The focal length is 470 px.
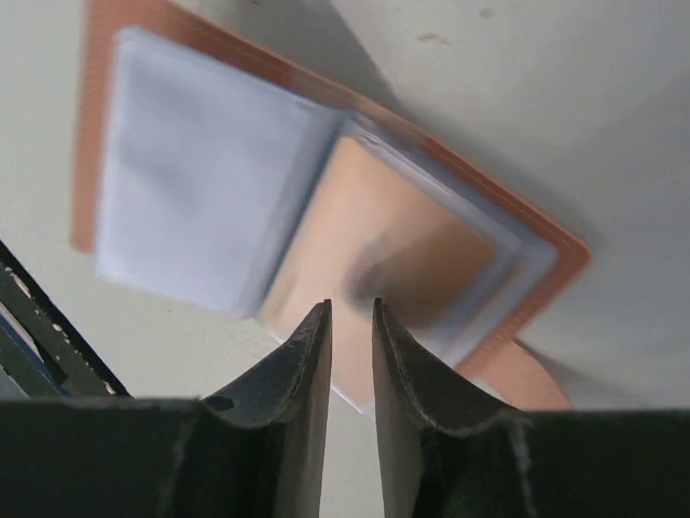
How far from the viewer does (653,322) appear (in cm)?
13.0

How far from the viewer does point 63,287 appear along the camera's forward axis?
285 mm

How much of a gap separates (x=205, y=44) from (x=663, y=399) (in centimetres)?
18.4

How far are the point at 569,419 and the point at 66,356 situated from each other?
36.2 centimetres

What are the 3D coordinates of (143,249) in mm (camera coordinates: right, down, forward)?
(-69, -3, 160)

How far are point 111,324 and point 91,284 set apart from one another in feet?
0.089

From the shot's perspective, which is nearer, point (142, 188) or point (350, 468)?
point (142, 188)

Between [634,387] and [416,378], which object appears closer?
[416,378]

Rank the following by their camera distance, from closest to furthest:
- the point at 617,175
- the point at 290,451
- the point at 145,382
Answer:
1. the point at 290,451
2. the point at 617,175
3. the point at 145,382

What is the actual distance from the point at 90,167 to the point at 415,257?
0.167 meters

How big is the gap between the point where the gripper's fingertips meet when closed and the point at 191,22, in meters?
0.109

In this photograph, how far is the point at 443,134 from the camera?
0.443 ft

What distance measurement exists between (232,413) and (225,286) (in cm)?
11.0

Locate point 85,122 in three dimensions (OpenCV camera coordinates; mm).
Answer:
(-114, -60, 207)

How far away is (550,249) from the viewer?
5.09 inches

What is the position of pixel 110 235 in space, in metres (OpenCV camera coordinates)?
(-0.078, -0.008, 0.156)

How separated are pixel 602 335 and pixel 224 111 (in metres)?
0.130

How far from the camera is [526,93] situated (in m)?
0.120

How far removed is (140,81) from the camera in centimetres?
12.4

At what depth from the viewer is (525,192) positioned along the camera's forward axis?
131 millimetres

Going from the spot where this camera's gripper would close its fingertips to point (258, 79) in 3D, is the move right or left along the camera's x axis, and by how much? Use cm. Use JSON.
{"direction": "left", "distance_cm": 2.7}

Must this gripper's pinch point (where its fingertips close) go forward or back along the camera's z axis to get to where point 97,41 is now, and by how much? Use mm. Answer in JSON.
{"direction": "forward", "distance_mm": 32}

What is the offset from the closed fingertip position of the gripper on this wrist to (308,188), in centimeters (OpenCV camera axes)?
(-1.4, -4.0, 0.0)

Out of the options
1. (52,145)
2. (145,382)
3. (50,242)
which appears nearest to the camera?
(52,145)

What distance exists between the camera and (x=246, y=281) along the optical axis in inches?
6.80

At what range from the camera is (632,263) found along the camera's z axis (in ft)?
0.414

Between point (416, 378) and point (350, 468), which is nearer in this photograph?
point (416, 378)
